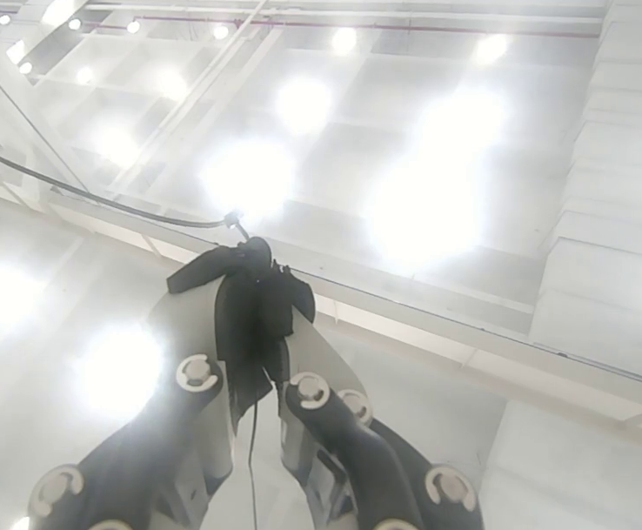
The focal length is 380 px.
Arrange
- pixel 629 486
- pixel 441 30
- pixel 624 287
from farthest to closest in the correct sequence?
pixel 441 30, pixel 629 486, pixel 624 287

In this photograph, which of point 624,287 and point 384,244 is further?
point 384,244

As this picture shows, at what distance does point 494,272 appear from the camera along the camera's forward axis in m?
5.584

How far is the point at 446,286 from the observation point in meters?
5.556

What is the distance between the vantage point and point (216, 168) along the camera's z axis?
628.9cm

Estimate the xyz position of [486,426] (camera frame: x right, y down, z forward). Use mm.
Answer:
(2191, 2248, 5581)

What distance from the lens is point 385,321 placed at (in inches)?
218.97

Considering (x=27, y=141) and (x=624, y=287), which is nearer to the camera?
(x=624, y=287)

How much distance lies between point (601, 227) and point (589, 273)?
0.541m

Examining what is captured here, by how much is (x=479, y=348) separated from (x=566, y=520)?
252.9 cm

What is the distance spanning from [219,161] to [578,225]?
497.1 cm

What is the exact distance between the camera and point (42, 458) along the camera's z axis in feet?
15.498

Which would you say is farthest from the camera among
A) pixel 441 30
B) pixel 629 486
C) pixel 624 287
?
pixel 441 30

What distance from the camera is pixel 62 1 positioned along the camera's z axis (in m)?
6.066

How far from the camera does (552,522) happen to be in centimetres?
529.5

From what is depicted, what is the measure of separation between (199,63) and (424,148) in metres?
4.067

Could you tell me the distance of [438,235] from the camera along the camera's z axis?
5.825 metres

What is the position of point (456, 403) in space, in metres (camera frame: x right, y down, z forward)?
(1.825, 1.975, 5.677)

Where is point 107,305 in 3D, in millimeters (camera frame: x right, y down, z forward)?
(-3396, 661, 5632)

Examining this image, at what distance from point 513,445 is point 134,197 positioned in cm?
660.3

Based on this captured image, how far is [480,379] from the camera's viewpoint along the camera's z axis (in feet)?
18.777

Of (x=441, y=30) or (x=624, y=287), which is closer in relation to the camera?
(x=624, y=287)

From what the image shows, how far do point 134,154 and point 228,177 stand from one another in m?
1.632
